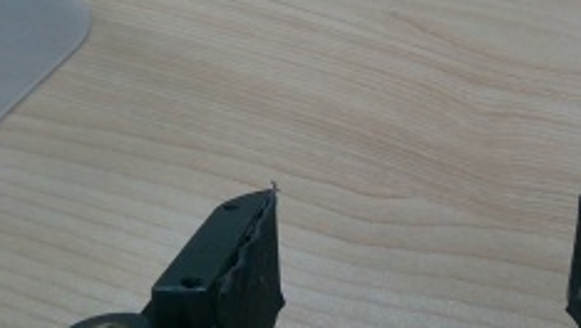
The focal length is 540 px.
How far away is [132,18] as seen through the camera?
24.3 centimetres

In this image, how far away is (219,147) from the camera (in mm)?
192

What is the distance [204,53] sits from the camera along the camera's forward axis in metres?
0.226

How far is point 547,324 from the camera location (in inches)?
5.49

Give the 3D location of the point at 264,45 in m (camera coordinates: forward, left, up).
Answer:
(0.226, 0.010, 0.048)

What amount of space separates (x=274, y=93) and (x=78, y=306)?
9.8 centimetres

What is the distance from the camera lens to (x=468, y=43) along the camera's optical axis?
22.1 centimetres

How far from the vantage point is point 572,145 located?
18.1 cm

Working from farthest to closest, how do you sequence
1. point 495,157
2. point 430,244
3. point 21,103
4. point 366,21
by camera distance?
1. point 366,21
2. point 21,103
3. point 495,157
4. point 430,244

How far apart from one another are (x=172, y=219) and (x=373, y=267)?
6.4 cm

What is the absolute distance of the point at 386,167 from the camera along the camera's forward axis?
7.11 inches

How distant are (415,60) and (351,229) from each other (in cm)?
8.5

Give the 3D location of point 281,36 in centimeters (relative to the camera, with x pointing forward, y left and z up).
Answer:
(23.0, 0.3, 5.3)

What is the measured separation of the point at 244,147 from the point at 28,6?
127mm

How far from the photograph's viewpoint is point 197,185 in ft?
0.597

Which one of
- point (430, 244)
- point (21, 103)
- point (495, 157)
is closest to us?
point (430, 244)

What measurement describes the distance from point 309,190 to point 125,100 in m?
0.080

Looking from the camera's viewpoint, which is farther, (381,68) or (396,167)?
(381,68)

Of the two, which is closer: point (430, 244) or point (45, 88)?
point (430, 244)

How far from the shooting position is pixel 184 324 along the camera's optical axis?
0.069 meters

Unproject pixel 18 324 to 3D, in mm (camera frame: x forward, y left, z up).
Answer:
(155, 72, -43)

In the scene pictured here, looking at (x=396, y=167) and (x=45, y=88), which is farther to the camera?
(x=45, y=88)

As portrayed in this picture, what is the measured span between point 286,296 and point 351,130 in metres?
0.068
